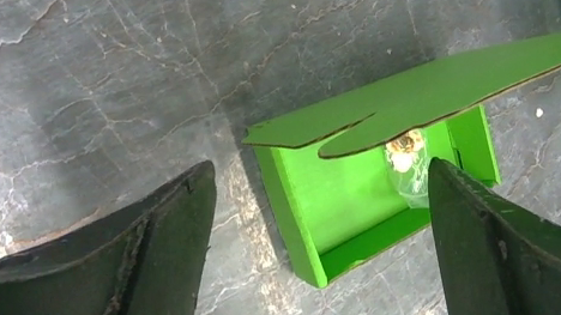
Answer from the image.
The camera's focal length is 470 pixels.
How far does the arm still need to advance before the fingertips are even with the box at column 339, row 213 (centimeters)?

3.9 centimeters

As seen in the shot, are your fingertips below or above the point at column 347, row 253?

above

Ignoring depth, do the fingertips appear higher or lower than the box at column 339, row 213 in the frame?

higher

